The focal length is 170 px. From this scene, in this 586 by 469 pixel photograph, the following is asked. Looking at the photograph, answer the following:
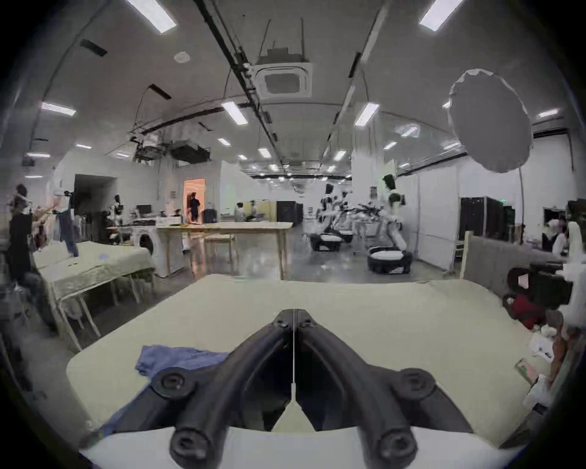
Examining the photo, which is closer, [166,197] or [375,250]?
[375,250]

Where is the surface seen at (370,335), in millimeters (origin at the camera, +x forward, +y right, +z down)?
(544, 290, 380)

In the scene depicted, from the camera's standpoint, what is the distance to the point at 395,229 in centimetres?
236.8

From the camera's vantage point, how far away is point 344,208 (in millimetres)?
3798

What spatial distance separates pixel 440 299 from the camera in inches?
28.08

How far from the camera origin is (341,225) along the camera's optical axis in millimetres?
5066

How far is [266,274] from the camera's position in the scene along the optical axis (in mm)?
2474

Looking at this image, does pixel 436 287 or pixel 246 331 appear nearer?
pixel 246 331

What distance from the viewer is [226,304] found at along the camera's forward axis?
782 millimetres

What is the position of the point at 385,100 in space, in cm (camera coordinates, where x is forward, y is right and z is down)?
(417.6, 313.9, -457.1)

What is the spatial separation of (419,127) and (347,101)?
13.783 ft

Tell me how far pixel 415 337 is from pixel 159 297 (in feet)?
7.205

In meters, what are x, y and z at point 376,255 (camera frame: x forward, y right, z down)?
(2.419, 1.261, 0.305)

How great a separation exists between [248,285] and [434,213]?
10.495ft

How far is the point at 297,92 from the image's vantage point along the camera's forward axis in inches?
101.50

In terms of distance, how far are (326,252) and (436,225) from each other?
2382 mm

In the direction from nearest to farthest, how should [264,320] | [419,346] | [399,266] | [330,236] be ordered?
[419,346] → [264,320] → [399,266] → [330,236]

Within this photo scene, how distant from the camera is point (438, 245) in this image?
7.628 feet

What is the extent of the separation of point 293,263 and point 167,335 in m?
2.602

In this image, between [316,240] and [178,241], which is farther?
[316,240]

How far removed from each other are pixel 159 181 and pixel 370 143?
8496 mm

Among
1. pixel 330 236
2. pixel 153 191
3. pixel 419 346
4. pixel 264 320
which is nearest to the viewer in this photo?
pixel 419 346

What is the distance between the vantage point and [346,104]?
13.081 ft
